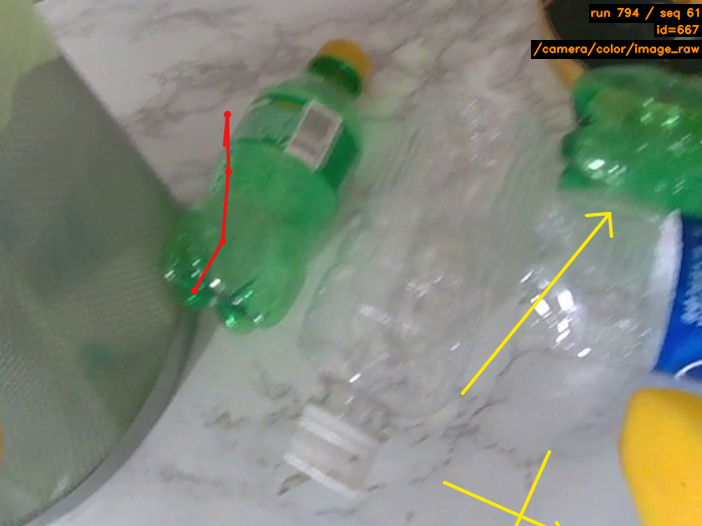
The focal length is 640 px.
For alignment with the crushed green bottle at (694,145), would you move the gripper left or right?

right

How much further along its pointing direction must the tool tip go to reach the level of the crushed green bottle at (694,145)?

141 mm

